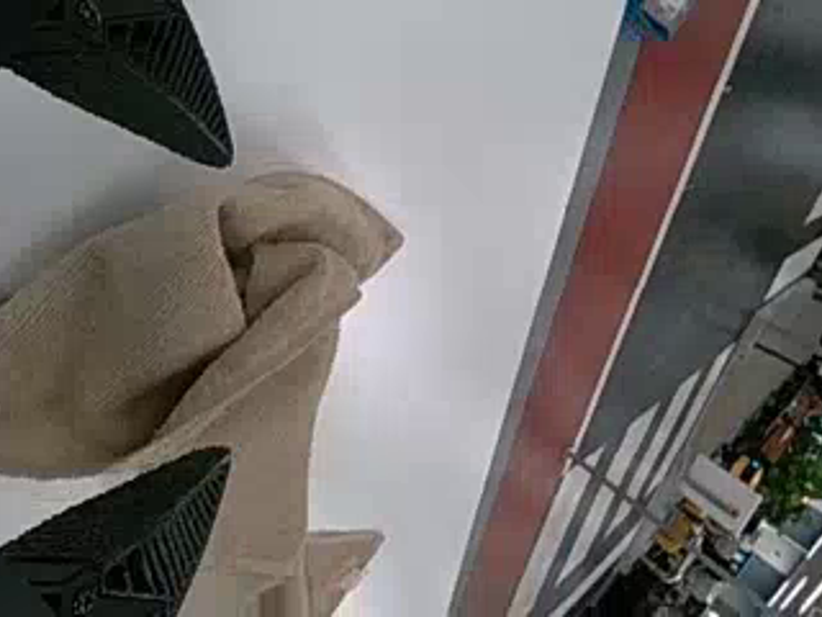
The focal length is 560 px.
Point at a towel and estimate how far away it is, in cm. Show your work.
Pixel: (163, 343)
Opposite edges: (11, 299), (318, 392)
Size in the image = √((318 - 11)² + (392 - 299)²) = 321 px
Physical size ≈ 17.6 cm
Distance from the camera = focal length × physical size / size in the image = 560 × 17.6 / 321 = 30.7 cm
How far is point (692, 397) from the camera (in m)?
5.784
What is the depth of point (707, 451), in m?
8.118
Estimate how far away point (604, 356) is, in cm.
334.1
